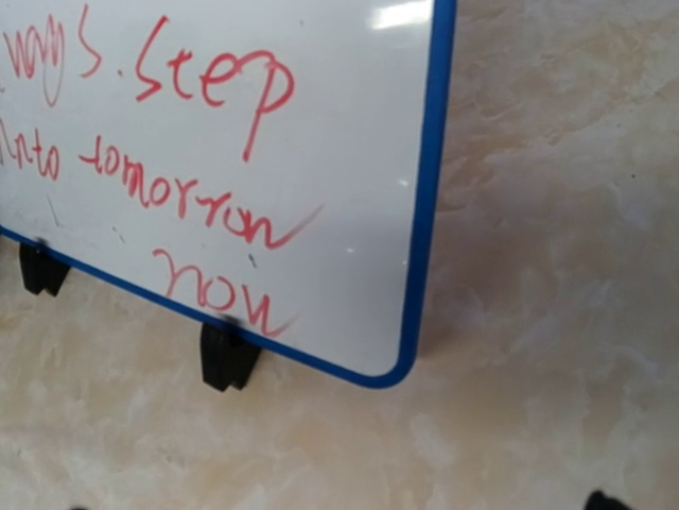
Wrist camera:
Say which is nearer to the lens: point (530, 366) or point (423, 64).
point (423, 64)
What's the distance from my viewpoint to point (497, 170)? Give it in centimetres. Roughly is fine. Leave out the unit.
26
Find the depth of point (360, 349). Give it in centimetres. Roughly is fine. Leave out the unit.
21
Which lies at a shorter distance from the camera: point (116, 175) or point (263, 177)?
point (263, 177)
